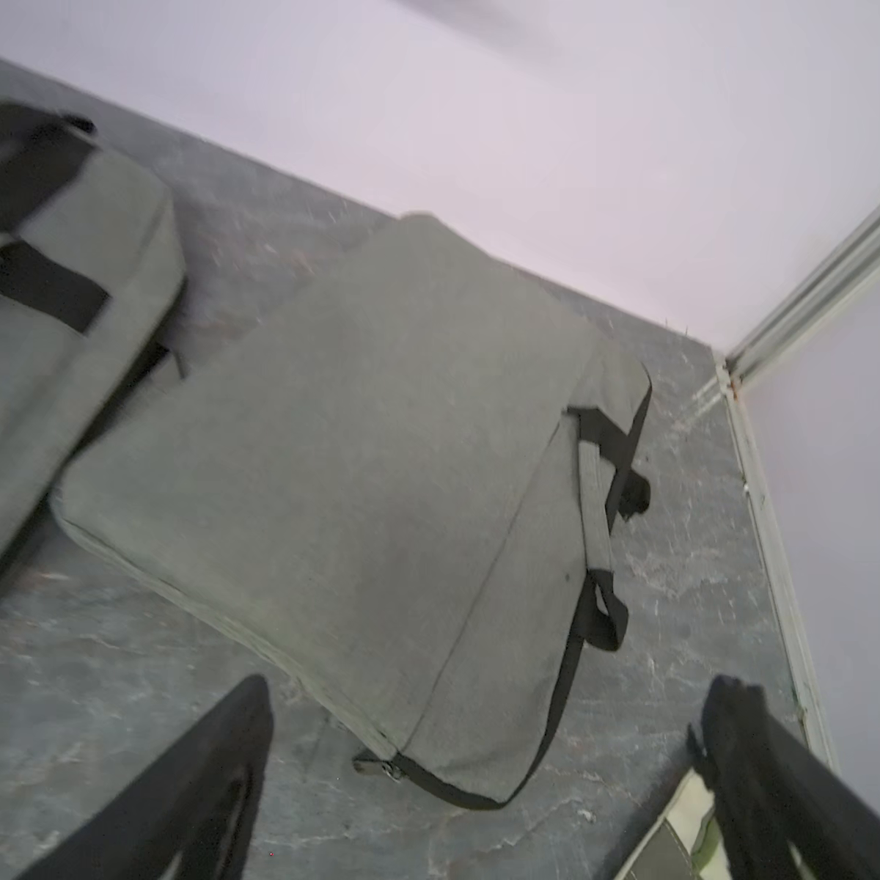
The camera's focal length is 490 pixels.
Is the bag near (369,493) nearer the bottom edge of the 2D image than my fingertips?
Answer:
no
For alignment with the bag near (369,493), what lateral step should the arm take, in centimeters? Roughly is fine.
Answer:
7 left
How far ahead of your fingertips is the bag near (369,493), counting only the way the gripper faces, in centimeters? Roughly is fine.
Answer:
20
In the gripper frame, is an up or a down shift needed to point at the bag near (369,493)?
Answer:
down
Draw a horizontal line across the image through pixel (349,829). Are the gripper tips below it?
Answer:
no
